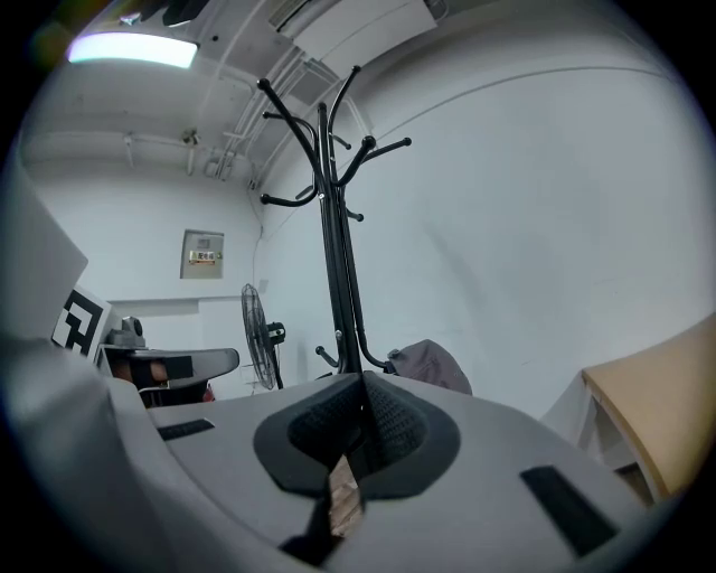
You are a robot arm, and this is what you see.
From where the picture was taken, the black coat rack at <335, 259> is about 0.29 metres away.
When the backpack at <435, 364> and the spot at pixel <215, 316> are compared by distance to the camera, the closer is the backpack at <435, 364>.
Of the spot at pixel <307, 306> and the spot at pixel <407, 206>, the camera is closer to the spot at pixel <407, 206>.
